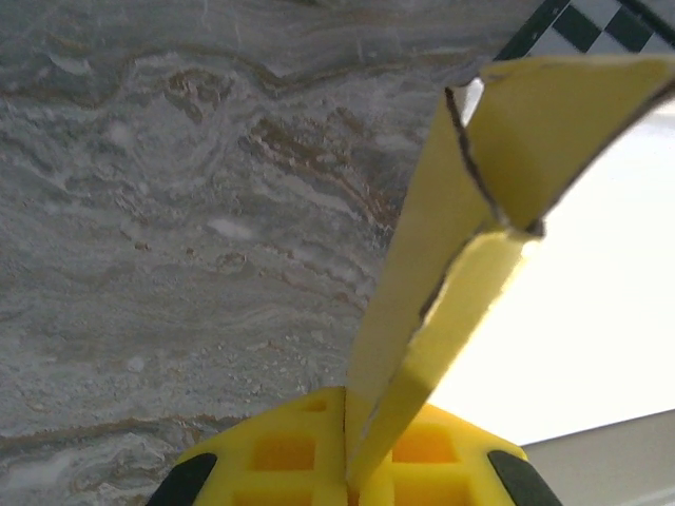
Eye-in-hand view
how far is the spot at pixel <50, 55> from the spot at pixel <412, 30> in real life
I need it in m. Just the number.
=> 0.308
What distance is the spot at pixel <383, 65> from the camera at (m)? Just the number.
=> 0.374
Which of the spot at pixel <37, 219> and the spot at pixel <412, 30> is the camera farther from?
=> spot at pixel <412, 30>
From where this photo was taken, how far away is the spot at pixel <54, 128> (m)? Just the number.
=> 0.306
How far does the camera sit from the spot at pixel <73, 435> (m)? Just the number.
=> 0.264
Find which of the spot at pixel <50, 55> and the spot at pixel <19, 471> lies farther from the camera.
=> spot at pixel <50, 55>
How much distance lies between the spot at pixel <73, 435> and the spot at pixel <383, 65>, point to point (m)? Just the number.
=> 0.373
